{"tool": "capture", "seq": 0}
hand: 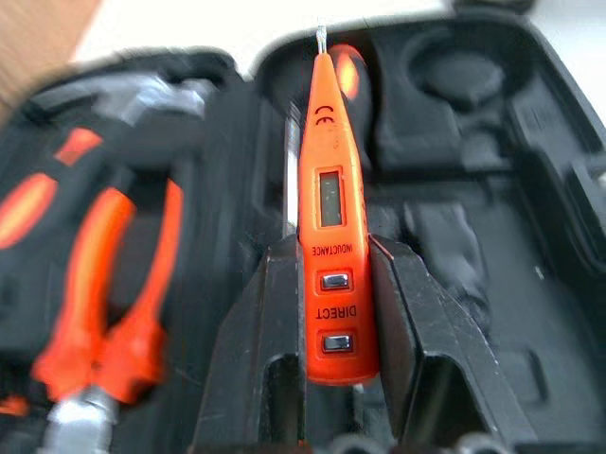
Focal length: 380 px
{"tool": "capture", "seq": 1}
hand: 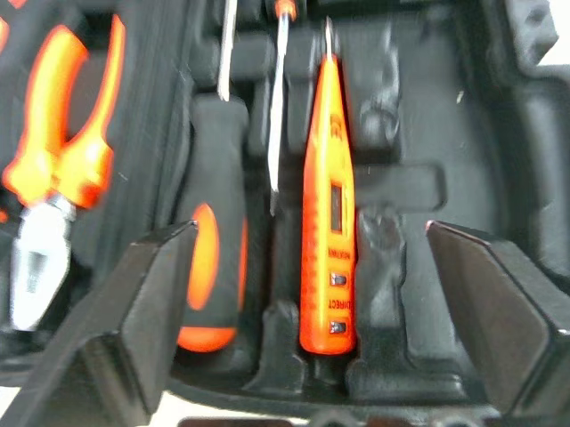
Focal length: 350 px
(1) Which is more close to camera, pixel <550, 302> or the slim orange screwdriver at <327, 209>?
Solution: Pixel <550, 302>
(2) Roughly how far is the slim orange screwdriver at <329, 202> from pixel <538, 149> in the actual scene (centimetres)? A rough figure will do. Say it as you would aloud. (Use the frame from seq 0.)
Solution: Ten centimetres
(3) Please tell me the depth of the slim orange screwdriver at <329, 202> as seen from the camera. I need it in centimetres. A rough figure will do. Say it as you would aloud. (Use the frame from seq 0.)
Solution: Nine centimetres
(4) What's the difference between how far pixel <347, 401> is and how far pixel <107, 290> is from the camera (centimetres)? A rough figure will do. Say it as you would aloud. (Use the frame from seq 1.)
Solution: Four centimetres
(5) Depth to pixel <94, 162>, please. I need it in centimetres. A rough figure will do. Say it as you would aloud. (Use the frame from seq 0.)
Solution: Eighteen centimetres
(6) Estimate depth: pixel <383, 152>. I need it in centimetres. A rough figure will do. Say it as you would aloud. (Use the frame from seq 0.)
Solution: Sixteen centimetres
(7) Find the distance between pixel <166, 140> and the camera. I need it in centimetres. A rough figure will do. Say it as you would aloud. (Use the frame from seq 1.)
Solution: Fifteen centimetres
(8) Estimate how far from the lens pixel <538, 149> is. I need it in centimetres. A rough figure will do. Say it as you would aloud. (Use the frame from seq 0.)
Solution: Fifteen centimetres
